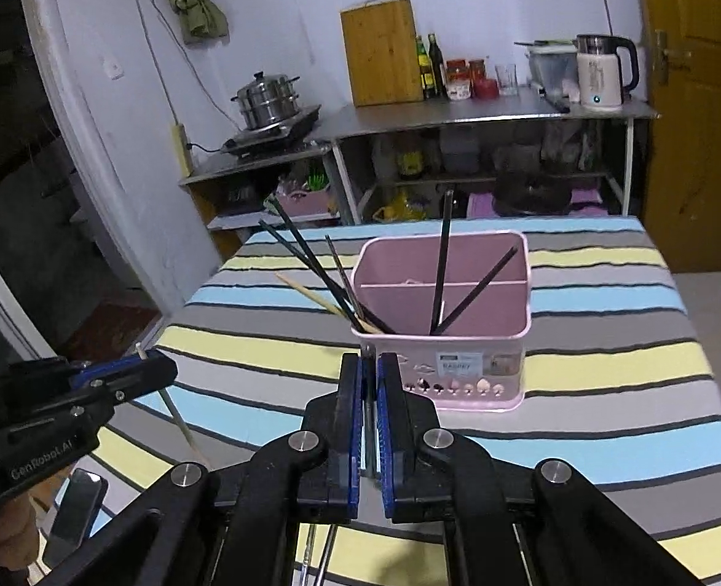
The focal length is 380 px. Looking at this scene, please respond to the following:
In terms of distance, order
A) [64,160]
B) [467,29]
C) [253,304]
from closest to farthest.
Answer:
[253,304] < [467,29] < [64,160]

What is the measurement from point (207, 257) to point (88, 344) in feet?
3.632

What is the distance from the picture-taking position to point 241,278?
62.9 centimetres

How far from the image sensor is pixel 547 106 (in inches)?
38.92

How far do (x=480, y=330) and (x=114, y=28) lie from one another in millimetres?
1658

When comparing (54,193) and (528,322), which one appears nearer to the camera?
(528,322)

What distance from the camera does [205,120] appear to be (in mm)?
1543

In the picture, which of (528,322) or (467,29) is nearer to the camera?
(528,322)

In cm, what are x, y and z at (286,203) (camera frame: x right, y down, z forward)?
(-28.9, -34.3, 141.9)

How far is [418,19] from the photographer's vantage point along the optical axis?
120.7cm

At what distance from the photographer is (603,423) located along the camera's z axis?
27.7 centimetres

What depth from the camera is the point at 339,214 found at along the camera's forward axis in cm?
140.2

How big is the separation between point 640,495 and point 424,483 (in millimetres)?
285

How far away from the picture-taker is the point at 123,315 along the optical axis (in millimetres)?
2012

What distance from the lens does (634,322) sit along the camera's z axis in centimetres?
34.2

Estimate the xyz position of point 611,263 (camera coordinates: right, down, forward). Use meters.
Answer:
(0.340, -0.035, 0.431)

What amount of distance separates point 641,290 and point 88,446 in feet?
1.732

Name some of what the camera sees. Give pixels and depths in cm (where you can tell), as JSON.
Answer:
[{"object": "thin dark chopstick", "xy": [369, 430]}, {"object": "pink utensil holder", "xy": [445, 313]}, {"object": "striped tablecloth", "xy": [614, 412], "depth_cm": 28.0}]
